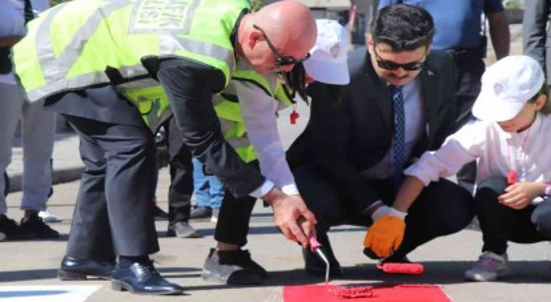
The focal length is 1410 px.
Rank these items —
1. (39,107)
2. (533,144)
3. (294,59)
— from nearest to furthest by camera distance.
(294,59)
(533,144)
(39,107)

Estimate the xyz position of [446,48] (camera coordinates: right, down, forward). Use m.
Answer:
(1.08, -0.65, 8.87)

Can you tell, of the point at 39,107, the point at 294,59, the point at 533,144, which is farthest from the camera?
the point at 39,107

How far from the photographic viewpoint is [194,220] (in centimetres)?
1007

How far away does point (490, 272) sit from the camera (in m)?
6.63

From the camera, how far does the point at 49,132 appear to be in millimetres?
9258

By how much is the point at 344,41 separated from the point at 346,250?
2.15m

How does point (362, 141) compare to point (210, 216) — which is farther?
point (210, 216)

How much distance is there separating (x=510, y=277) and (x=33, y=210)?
3.46 m

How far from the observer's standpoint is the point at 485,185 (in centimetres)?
665

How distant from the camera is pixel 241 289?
639 centimetres

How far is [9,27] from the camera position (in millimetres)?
8881

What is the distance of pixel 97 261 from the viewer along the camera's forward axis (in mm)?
6708

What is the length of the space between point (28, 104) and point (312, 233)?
13.2ft

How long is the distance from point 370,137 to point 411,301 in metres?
1.08

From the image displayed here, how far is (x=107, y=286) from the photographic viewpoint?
644cm

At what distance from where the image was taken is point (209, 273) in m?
6.67

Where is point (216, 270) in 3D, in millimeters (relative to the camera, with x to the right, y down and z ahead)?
(-280, 566, 6642)

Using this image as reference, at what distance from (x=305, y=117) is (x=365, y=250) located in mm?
27122

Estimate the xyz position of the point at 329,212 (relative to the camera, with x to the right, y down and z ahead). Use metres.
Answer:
(0.25, 0.29, 6.62)

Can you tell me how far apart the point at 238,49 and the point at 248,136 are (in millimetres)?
627

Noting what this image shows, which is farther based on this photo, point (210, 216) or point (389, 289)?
point (210, 216)

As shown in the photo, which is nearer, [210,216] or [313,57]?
[313,57]
